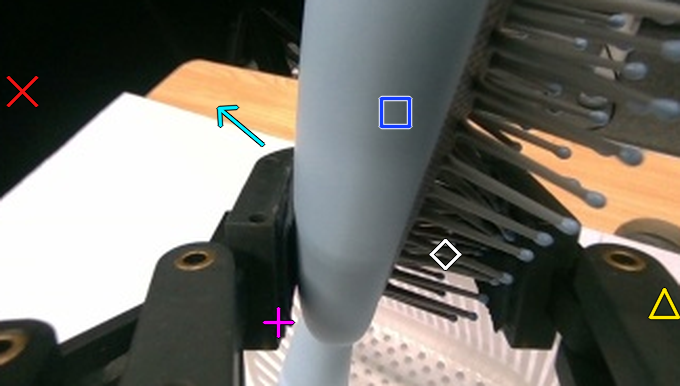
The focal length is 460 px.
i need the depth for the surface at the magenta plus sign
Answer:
Close to 8.1cm.
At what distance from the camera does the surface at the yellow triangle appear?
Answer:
Its depth is about 6.2cm.
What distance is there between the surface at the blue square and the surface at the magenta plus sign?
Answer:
I'd say 4.5cm.
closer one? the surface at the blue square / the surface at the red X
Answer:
That's the surface at the blue square.
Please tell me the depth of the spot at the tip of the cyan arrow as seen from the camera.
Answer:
The camera is 50.5cm from the spot at the tip of the cyan arrow.
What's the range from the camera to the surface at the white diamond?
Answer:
The camera is 8.6cm from the surface at the white diamond.
